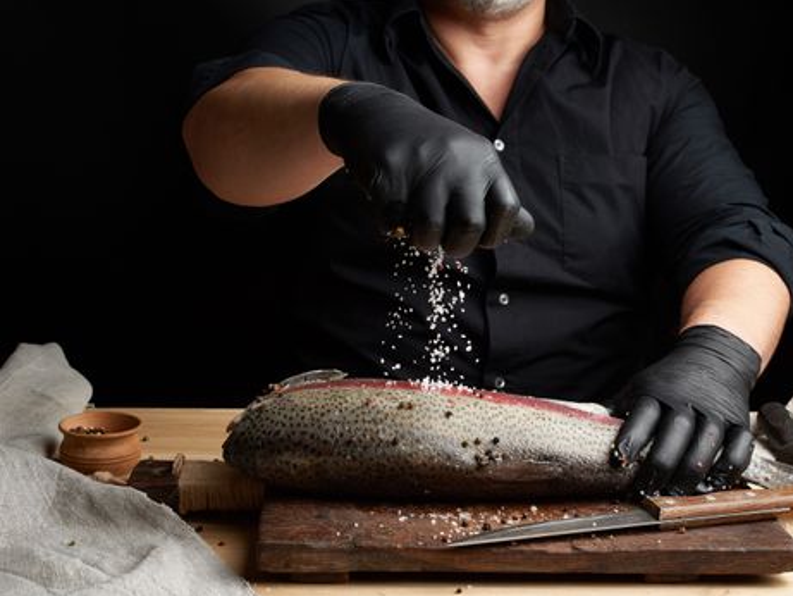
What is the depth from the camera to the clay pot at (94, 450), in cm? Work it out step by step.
Edge pixels: (57, 448), (142, 447)
Actual span across the view ≈ 11.0 cm
Span in the image = √((142 - 57)² + (448 - 447)²) = 85 px
Focal length ≈ 1150 px
Depth = focal length × actual span / span in the image = 1150 × 11.0 / 85 = 148.8 cm
